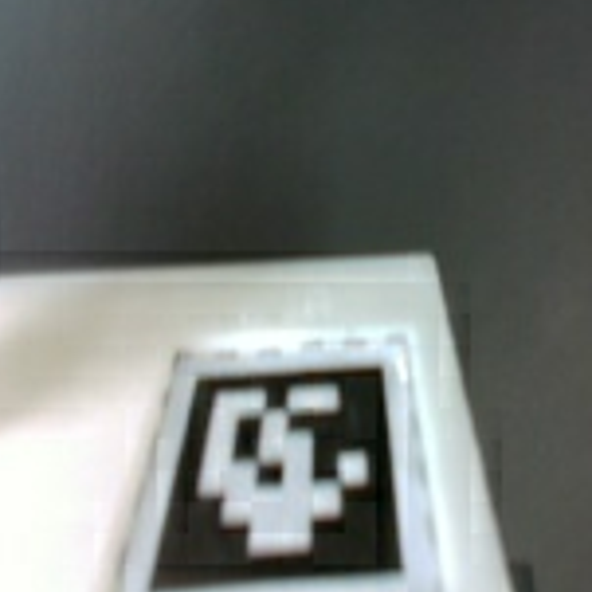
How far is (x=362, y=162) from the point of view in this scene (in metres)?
0.129

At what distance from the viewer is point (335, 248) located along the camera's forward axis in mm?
134

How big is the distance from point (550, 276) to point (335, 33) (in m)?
0.056

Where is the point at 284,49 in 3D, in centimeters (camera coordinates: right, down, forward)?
(-0.2, -2.8, 12.5)

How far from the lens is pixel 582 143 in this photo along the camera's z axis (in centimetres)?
12.6

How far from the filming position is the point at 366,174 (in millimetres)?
130

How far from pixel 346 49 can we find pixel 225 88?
0.082ft

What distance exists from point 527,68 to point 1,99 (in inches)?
4.19

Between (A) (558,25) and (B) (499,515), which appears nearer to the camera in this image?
(A) (558,25)

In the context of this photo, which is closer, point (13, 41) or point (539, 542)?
point (13, 41)

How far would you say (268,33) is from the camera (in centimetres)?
12.4

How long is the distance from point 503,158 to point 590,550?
6.2 cm

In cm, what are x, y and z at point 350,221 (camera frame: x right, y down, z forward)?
(1.2, -0.9, 13.2)

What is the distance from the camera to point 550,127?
126mm

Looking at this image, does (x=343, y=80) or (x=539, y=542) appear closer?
(x=343, y=80)

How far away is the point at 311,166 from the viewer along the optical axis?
0.130 meters

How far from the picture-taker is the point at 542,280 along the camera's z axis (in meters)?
0.133

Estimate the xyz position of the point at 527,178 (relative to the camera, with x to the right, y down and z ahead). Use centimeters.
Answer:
(4.9, -1.4, 12.8)

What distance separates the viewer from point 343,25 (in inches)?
4.85

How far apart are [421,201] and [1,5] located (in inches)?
3.39

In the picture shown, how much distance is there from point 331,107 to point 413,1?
0.067 feet
